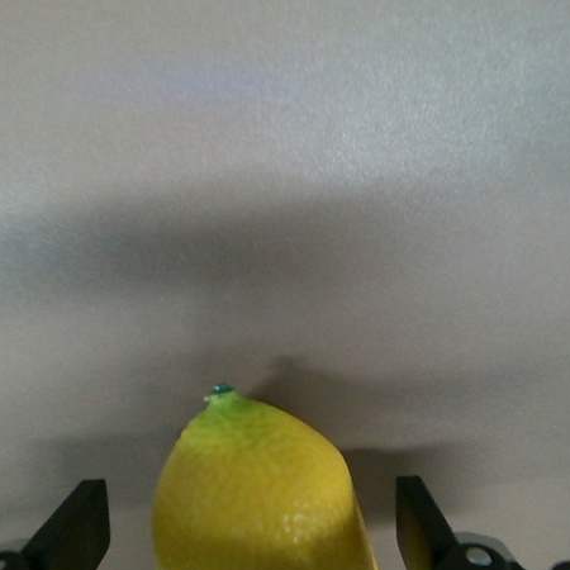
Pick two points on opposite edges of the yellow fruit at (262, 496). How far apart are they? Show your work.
Physical span ≈ 5.4 cm
Edge pixels: (155, 496), (355, 496)
Apparent span = 355 − 155 = 200 px
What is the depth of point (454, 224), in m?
0.143
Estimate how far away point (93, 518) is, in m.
0.137
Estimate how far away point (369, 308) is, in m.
0.150
